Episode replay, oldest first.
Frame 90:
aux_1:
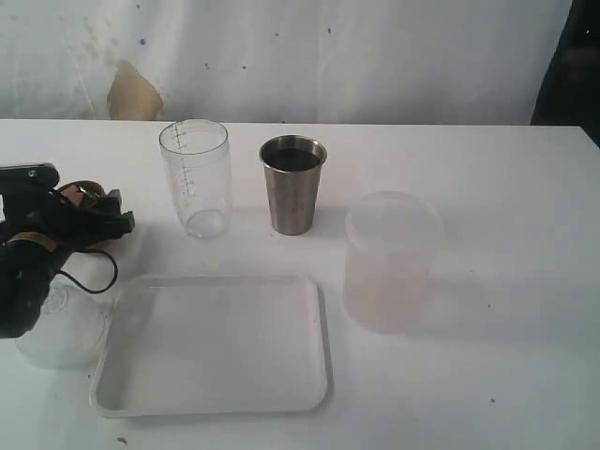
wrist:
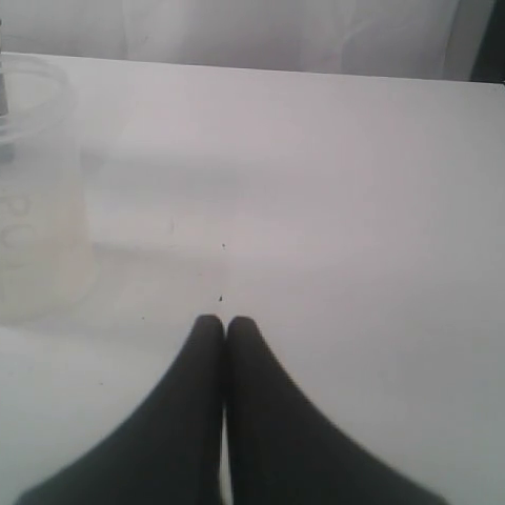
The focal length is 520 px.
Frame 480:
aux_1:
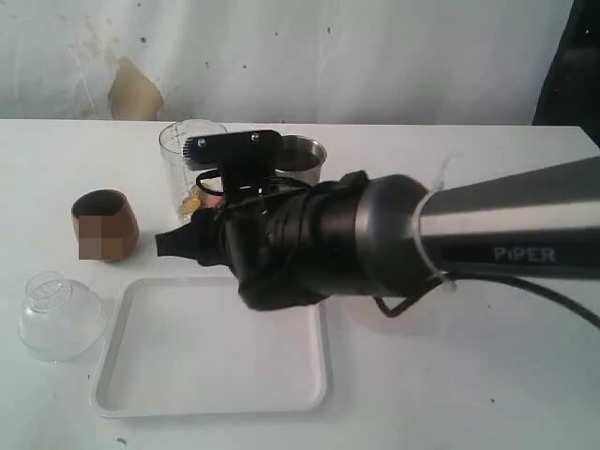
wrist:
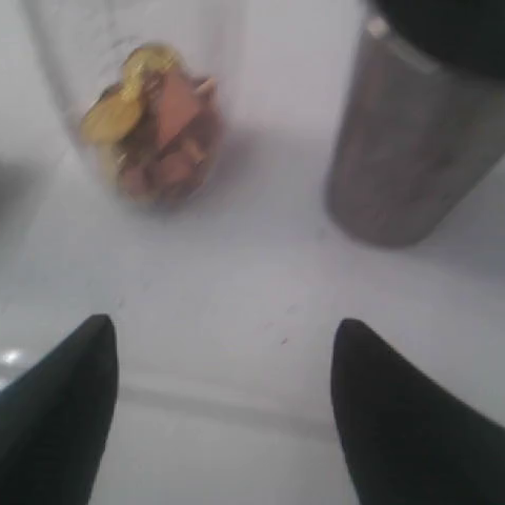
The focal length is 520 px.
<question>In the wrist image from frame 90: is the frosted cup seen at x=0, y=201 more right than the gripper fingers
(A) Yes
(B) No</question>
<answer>B</answer>
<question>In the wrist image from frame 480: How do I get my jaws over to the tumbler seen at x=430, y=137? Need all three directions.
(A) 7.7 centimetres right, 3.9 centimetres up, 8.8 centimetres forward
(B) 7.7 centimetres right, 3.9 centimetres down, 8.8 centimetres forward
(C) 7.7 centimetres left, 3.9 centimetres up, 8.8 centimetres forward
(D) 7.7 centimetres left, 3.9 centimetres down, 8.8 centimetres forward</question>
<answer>A</answer>
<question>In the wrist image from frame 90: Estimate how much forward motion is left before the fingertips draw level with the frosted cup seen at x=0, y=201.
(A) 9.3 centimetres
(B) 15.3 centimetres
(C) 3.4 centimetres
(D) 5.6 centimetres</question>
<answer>B</answer>
